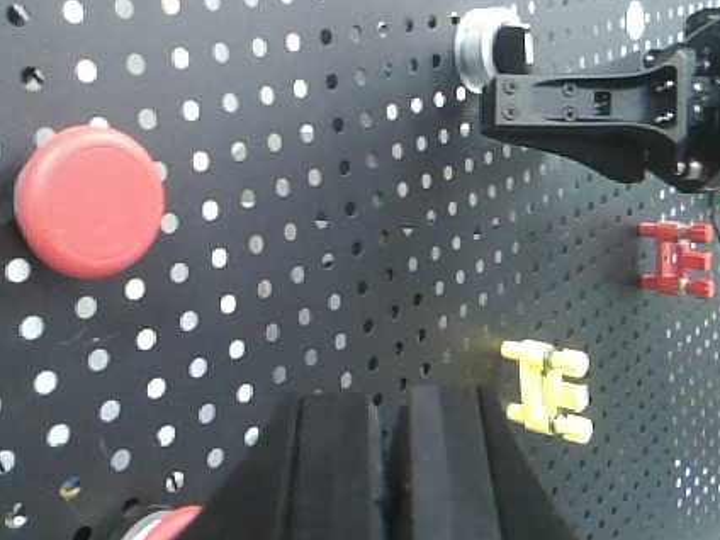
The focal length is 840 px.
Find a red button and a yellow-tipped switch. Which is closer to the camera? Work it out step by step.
Red button: pixel (90, 189), depth ≈ 21.0 cm
Yellow-tipped switch: pixel (551, 406), depth ≈ 37.6 cm
Comparison: 21.0 < 37.6
Closer: red button
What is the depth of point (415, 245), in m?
0.344
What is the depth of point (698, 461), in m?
0.605
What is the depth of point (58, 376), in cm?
23.0
